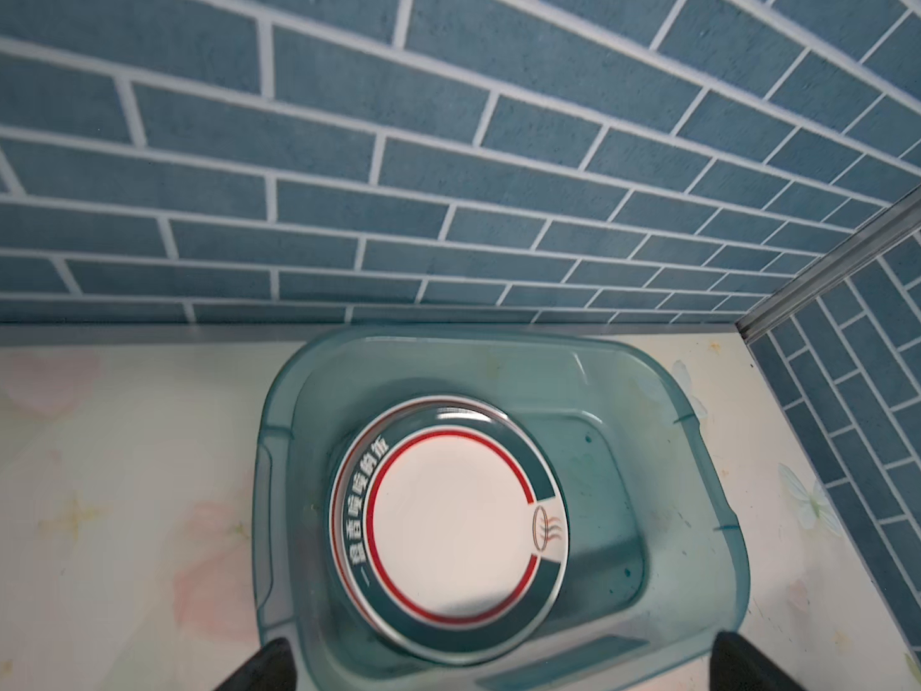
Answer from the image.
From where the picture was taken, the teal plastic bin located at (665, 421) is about 42.7 cm away.
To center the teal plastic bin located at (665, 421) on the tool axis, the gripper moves 16.3 cm to the right and 12.3 cm down.
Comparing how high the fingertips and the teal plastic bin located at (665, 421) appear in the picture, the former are lower.
